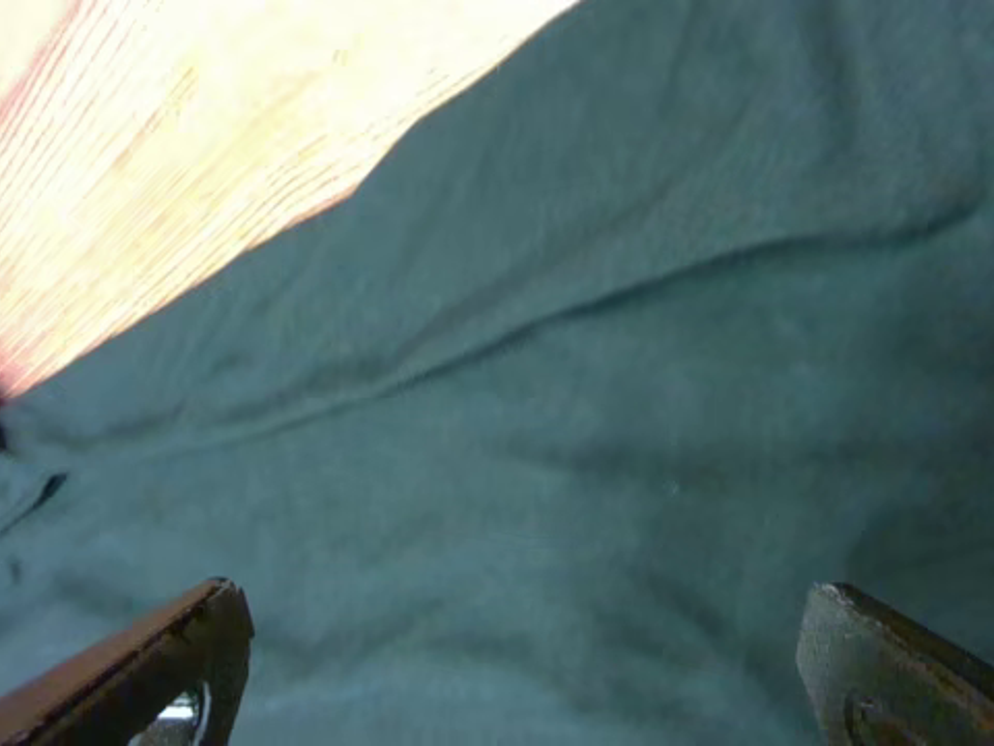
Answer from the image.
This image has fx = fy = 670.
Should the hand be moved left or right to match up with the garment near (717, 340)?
Right!
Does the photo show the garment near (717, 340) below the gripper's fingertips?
No.
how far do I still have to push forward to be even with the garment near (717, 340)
Close to 8.5 centimeters.
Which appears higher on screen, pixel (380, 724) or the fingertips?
In the image, the fingertips appear higher than pixel (380, 724).
